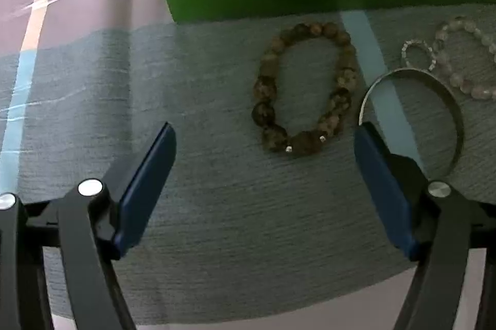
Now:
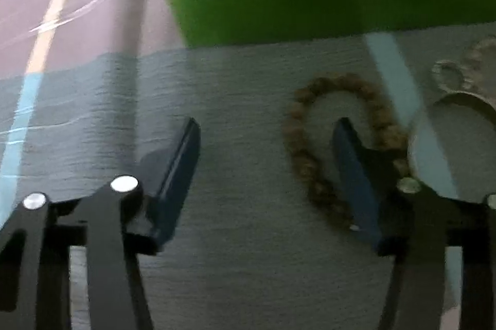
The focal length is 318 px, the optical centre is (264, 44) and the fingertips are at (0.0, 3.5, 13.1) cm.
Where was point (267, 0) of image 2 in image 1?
out of view
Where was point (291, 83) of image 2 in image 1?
[272, 55]
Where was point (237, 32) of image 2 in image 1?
[223, 9]
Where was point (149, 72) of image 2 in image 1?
[140, 46]
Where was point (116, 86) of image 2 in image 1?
[109, 60]
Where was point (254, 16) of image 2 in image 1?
out of view
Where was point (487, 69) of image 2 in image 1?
[453, 48]
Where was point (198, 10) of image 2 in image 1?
out of view
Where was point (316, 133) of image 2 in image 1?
[294, 101]
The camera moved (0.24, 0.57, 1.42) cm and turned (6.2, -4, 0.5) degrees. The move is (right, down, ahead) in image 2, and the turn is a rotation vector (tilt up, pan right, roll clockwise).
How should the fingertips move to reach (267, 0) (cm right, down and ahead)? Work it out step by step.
Match in image 1: out of view, so can't triangulate
Depth by eye ~ 13.9 cm
Right of the camera = (x - centre x) * depth / focal length = (267 - 264) * 13.9 / 318 = 0.1 cm
Down from the camera = (y - centre y) * depth / focal length = (0 - 44) * 13.9 / 318 = -1.9 cm
Offset = (right, down, depth) - fingertips = (0.1, -1.9, 13.9) - (0.0, 3.5, 13.1) = (0.1, -5.4, 0.8) cm
Would the fingertips close on that exact spot? no
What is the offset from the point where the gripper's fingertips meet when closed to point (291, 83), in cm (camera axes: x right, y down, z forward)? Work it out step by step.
Match in image 1: (272, 55)
Lens distortion: small
Without the rotation = (272, 55) rotated by (-6.2, 4, -0.5) degrees = (295, 90)
Shift in y = 90 - 83 = 7 px, too small to triangulate
Depth by eye ~ 14.8 cm
Right of the camera = (x - centre x) * depth / focal length = (291 - 264) * 14.8 / 318 = 1.3 cm
Down from the camera = (y - centre y) * depth / focal length = (83 - 44) * 14.8 / 318 = 1.8 cm
Offset = (right, down, depth) - fingertips = (1.3, 1.8, 14.8) - (0.0, 3.5, 13.1) = (1.3, -1.7, 1.7) cm
Would the fingertips close on that exact spot? no
